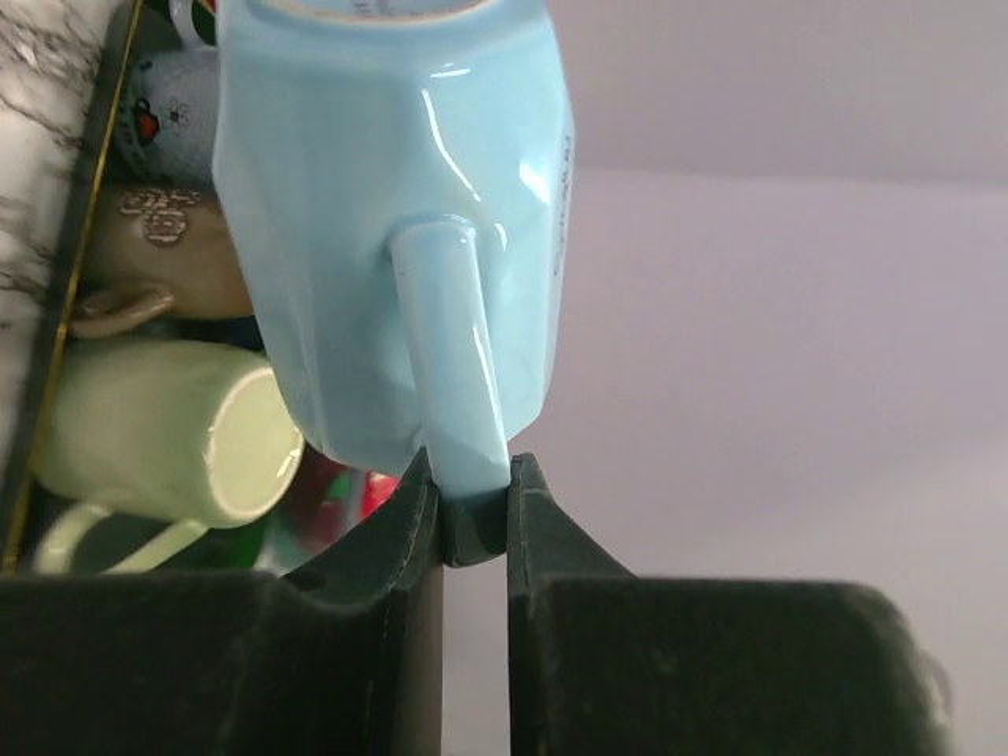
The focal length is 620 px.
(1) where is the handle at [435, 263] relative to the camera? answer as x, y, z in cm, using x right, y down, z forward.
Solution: (-1.3, -2.1, 10.8)
